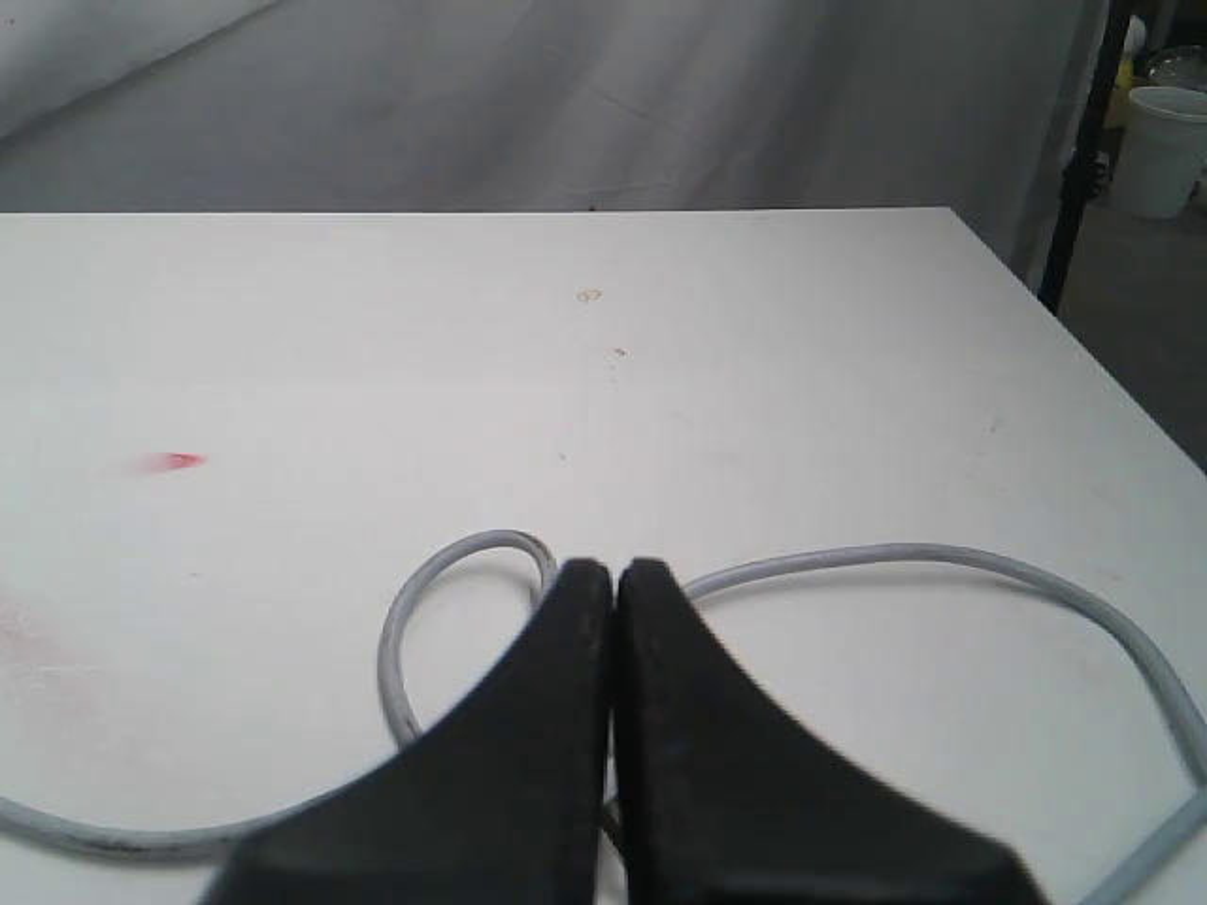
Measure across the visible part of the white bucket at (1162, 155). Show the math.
Actual size ≈ 34.4 cm
Opposite edges: (1149, 218), (1176, 89)
Size in the image = sqrt((1176 - 1149)^2 + (218 - 89)^2) = 132 px
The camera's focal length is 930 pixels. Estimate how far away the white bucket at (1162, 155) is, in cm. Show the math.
Depth = focal length * actual size / size in the image = 930 * 34.4 / 132 = 242.4 cm
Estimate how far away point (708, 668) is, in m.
0.087
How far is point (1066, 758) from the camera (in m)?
0.308
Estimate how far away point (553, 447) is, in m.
0.440
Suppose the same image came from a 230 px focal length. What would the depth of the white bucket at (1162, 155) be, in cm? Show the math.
Depth = focal length * actual size / size in the image = 230 * 34.4 / 132 = 59.9 cm
